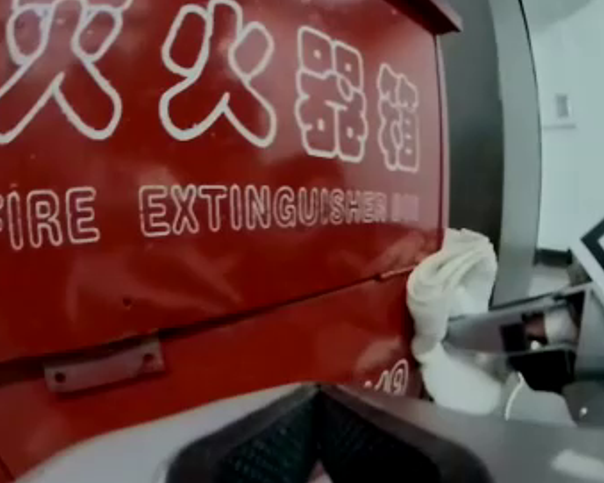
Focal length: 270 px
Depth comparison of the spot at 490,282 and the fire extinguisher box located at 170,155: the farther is the spot at 490,282.
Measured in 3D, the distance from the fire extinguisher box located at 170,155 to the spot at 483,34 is 20.1 inches.
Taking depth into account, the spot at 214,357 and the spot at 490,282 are 9.1 inches apart.
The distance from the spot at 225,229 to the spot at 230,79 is 2.4 inches.
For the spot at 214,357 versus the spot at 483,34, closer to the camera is the spot at 214,357.
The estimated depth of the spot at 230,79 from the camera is 3.8 inches.
